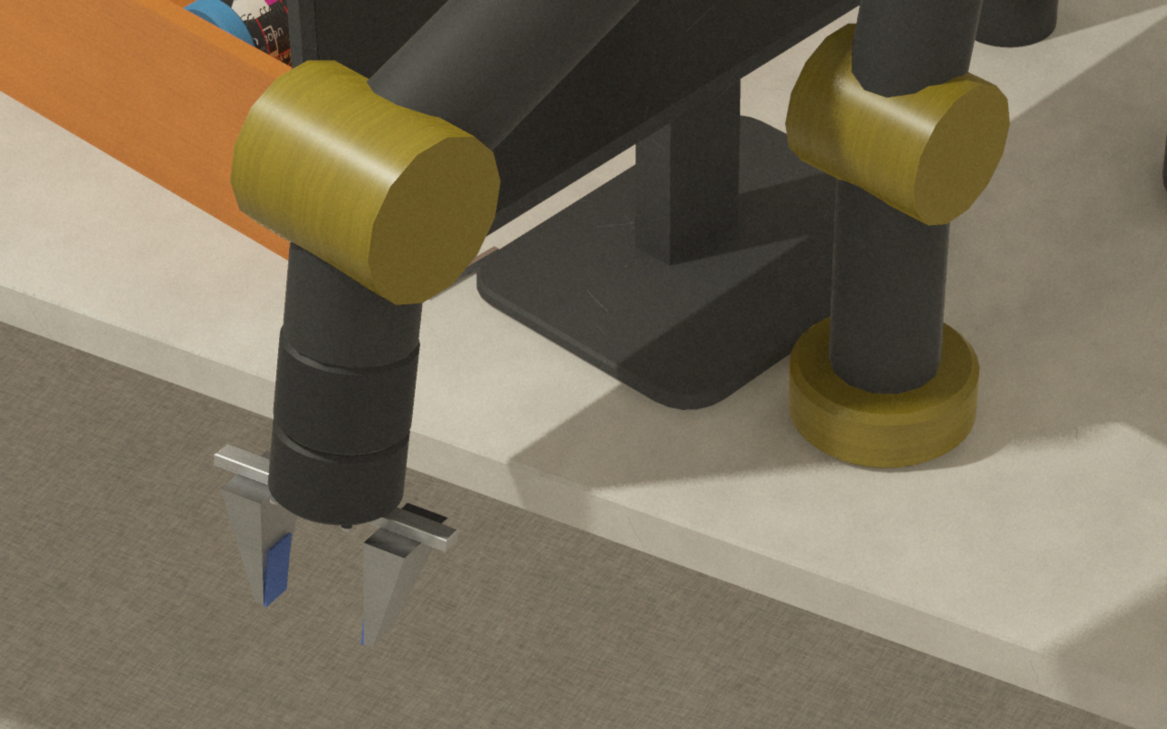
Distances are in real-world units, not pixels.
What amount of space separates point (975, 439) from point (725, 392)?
0.428 feet

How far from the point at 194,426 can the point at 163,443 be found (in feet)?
0.100

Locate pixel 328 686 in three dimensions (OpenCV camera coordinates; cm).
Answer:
(-18.6, 23.5, 256.3)

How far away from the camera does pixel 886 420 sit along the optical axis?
1.740 metres

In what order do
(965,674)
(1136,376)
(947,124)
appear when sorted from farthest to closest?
1. (965,674)
2. (1136,376)
3. (947,124)

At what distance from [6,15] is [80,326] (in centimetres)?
21.7

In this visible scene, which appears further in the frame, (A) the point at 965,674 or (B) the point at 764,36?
(A) the point at 965,674

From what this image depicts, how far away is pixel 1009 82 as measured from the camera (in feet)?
6.657

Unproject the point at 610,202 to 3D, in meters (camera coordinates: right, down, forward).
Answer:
(0.015, -0.089, 1.924)

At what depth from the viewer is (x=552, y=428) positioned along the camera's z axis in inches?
70.44

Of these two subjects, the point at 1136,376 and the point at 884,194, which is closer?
the point at 884,194

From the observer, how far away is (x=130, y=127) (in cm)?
195.1

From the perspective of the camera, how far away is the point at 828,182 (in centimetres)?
193.7

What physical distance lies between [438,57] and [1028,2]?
72.5cm

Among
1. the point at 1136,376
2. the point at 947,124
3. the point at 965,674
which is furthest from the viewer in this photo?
the point at 965,674

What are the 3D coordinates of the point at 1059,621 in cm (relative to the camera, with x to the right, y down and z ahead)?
(22.7, 12.2, 167.3)

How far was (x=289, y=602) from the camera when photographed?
2.634m

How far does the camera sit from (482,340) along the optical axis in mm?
1847

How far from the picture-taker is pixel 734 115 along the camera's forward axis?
1.862 metres

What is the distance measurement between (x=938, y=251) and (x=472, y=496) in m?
1.061

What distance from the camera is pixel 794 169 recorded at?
6.388ft

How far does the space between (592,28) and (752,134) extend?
56.1cm
